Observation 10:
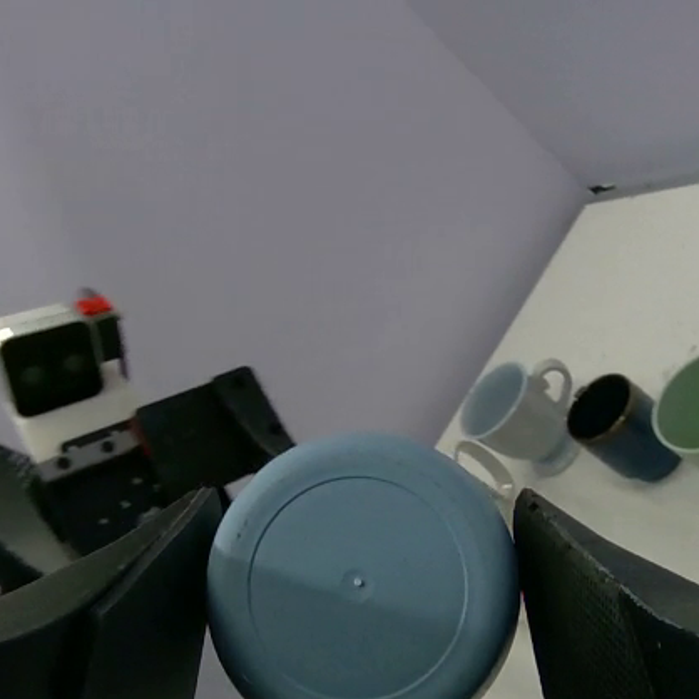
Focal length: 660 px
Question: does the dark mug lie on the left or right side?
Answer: right

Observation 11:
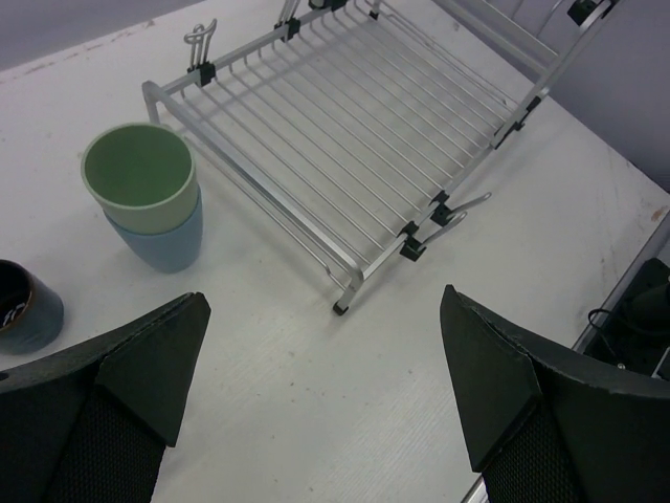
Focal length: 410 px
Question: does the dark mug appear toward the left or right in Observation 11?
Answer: left

